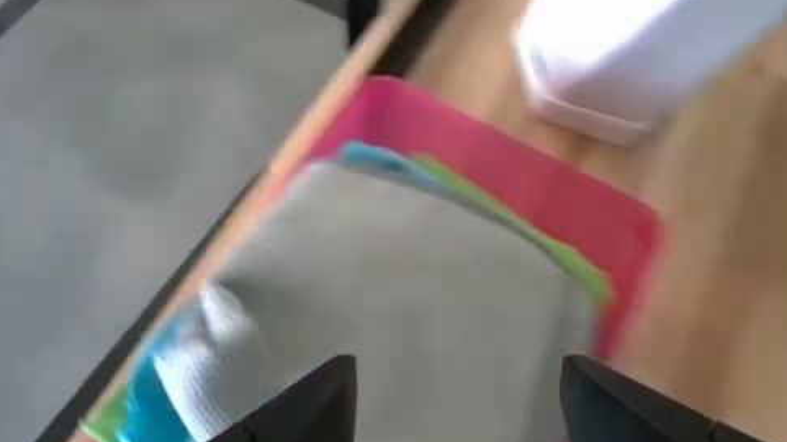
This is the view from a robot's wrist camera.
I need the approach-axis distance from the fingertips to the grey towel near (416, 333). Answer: 8.5cm
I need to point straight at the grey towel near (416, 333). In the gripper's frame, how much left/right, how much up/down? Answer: Left 1.2cm; down 2.8cm
